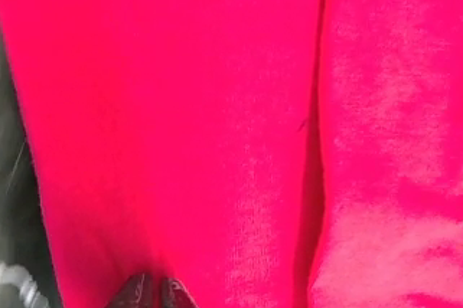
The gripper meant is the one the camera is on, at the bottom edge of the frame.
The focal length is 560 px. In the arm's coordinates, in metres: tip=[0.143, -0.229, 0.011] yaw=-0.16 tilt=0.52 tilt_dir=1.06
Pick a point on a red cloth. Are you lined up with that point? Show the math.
Red cloth: at (182, 79)
Going straight down, the gripper lands at: (150, 295)
Offset right in the picture ≈ 0.007 m
Offset up in the picture ≈ 0.056 m
Picture right, in the arm's axes = (cos(yaw), sin(yaw)) = (cos(-0.16), sin(-0.16)) = (0.987, -0.159)
Picture up, in the arm's axes = (-sin(yaw), cos(yaw)) = (0.159, 0.987)
Move = offset right × picture right + offset up × picture up = 0.007 × (0.987, -0.159) + 0.056 × (0.159, 0.987) = (0.016, 0.054) m
Target = tip + move = (0.143, -0.229) + (0.016, 0.054) = (0.159, -0.175) m
Distance to move = √(0.016² + 0.054²) = 0.056 m
Lined up (within 0.02 m)? 0.056 ≥ 0.02, so no
